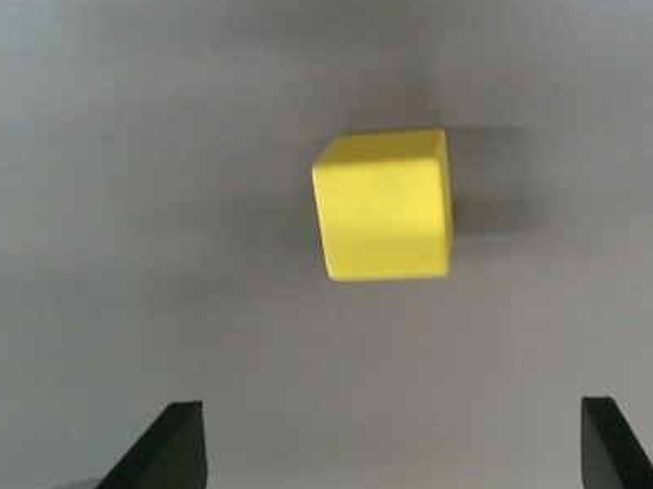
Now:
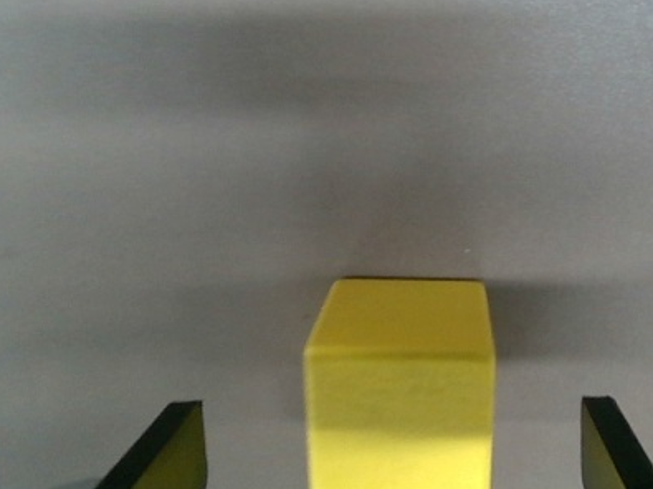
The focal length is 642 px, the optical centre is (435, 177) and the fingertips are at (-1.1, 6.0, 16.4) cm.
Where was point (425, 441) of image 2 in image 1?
[399, 227]
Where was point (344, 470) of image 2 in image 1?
[347, 252]
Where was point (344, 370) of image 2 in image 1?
[338, 179]
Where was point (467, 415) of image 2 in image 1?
[426, 206]
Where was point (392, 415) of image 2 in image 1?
[374, 210]
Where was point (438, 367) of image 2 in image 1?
[402, 172]
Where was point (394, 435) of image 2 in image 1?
[377, 225]
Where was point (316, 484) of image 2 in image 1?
[329, 264]
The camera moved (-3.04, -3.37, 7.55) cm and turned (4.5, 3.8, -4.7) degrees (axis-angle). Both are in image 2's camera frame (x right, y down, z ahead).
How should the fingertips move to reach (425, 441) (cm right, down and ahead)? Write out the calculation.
Match in image 1: (399, 227)
Lens distortion: small
Corrected for the turn = (399, 227) rotated by (-4.5, -3.8, 4.7) degrees = (349, 274)
Parallax in y = 274 − 441 = -167 px
Pixels from centre = 274 − 177 = 97 px
Depth = (focal length × move down − pixels from centre × move ahead) / parallax = (642 × (-3.37) − 97 × 7.55) / (-167) = (-2163.54 − 732.35) / (-167) = -2895.89 / (-167) = 17.3 cm
Right of the camera = (x − centre x) × depth / focal length = (425 − 435) × 17.3 / 642 = -0.3 cm
Down from the camera = (y − centre y) × depth / focal length = (441 − 177) × 17.3 / 642 = 7.1 cm
Offset = (right, down, depth) − fingertips = (-0.3, 7.1, 17.3) − (-1.1, 6.0, 16.4) = (0.8, 1.1, 0.9) cm
Between the fingers? maybe
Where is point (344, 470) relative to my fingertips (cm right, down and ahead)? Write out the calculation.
Match in image 1: (347, 252)
Lens distortion: small
Corrected for the turn = (347, 252) rotated by (-4.5, -3.8, 4.7) degrees = (294, 295)
Parallax in y = 295 − 470 = -175 px
Pixels from centre = 295 − 177 = 118 px
Depth = (focal length × move down − pixels from centre × move ahead) / parallax = (642 × (-3.37) − 118 × 7.55) / (-175) = (-2163.54 − 890.9) / (-175) = -3054.44 / (-175) = 17.5 cm
Right of the camera = (x − centre x) × depth / focal length = (344 − 435) × 17.5 / 642 = -2.5 cm
Down from the camera = (y − centre y) × depth / focal length = (470 − 177) × 17.5 / 642 = 8.0 cm
Offset = (right, down, depth) − fingertips = (-2.5, 8.0, 17.5) − (-1.1, 6.0, 16.4) = (-1.4, 2.0, 1.1) cm
Between the fingers? no
